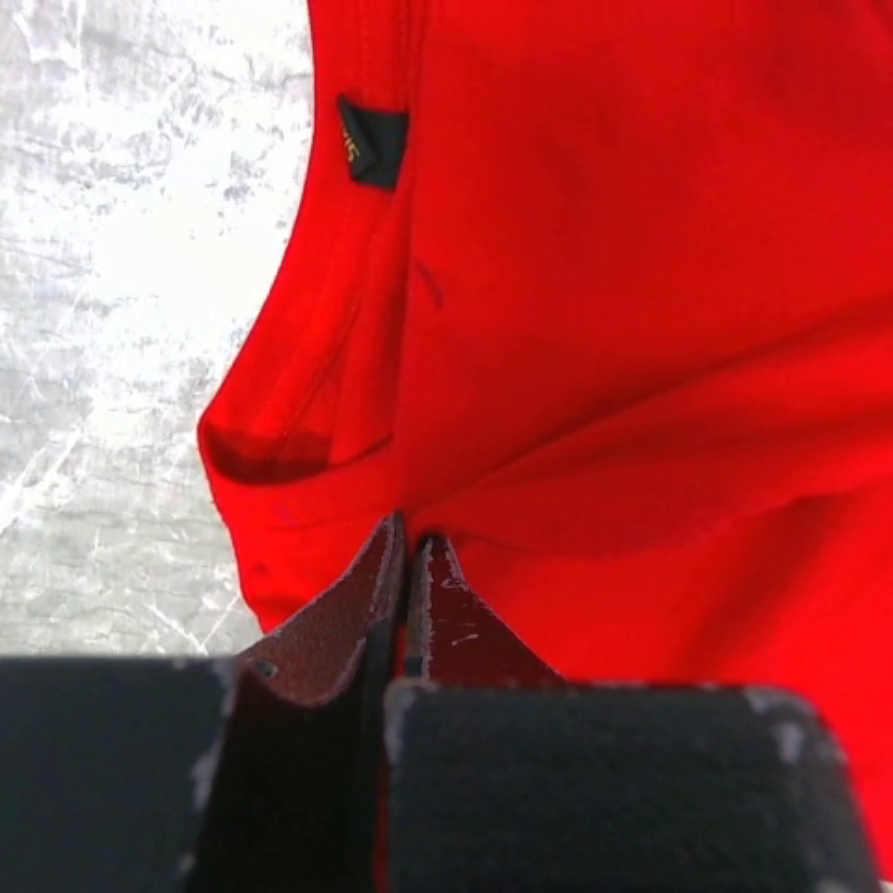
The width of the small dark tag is 1.4 centimetres.
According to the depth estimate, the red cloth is 18.0 centimetres from the camera.
